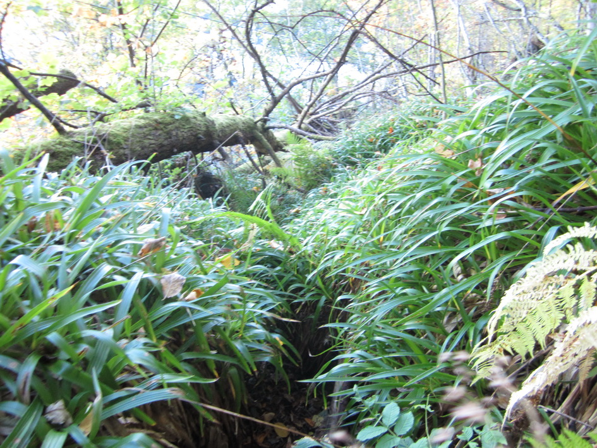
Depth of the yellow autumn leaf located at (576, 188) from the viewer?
about 1.28 meters
